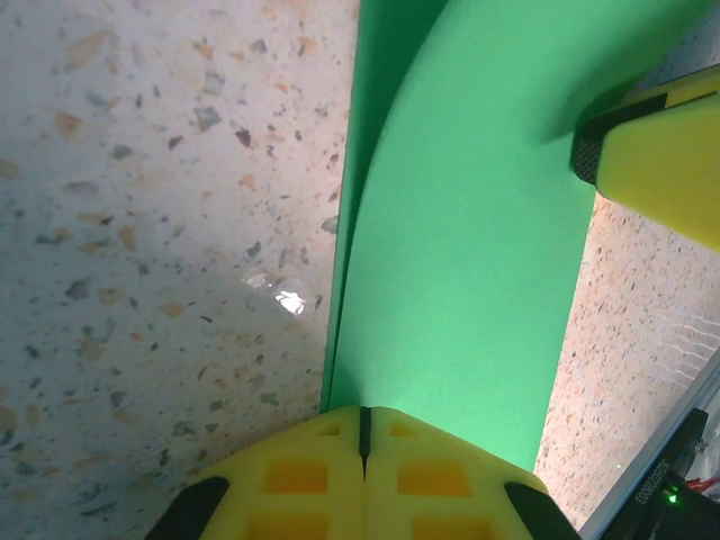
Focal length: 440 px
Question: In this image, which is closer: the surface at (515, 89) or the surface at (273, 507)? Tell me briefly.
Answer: The surface at (273, 507), by the look of it.

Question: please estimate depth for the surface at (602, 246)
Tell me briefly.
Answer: Roughly 15.0cm.

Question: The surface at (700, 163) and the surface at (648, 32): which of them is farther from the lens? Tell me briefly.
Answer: The surface at (648, 32) is more distant.

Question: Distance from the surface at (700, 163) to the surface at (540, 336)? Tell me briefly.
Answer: My estimate is 6.8cm.

